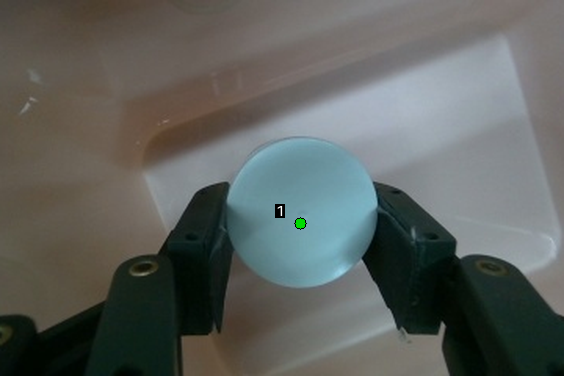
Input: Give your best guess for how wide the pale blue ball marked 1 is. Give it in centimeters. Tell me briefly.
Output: 3.8 cm
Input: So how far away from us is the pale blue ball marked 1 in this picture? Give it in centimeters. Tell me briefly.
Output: 8.5 cm from the camera.
